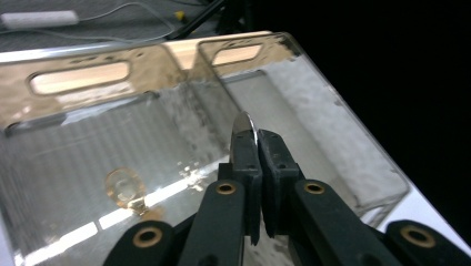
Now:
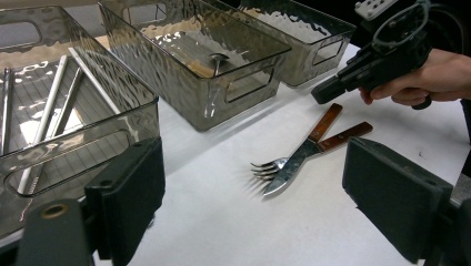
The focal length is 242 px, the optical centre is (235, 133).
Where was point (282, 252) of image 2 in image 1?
out of view
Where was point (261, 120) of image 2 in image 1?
out of view
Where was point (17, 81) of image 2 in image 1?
out of view
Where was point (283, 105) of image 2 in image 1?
out of view
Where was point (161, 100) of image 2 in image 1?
out of view
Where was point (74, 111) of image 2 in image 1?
out of view
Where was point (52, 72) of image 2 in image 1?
out of view
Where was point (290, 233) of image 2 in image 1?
out of view
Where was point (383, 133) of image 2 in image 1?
out of view
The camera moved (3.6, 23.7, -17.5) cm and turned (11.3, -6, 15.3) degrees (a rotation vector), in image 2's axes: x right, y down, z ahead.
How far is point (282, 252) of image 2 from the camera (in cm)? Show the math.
In image 1: out of view, so can't triangulate
Depth by eye ≈ 20.5 cm
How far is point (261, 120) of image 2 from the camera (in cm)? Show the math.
In image 1: out of view, so can't triangulate
Depth by eye ≈ 32.6 cm
